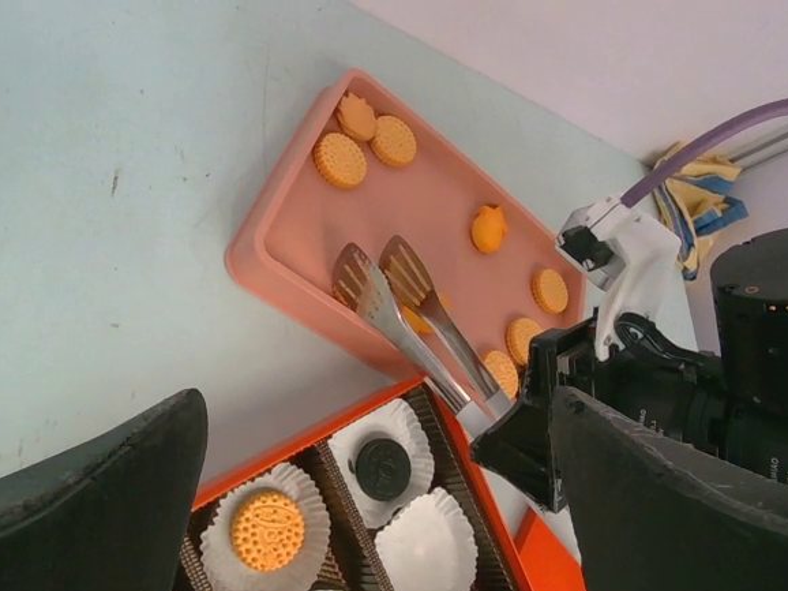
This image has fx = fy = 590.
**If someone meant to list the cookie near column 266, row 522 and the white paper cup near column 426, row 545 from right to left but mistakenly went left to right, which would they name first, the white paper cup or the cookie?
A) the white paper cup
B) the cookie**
B

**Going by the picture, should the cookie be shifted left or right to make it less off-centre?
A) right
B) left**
A

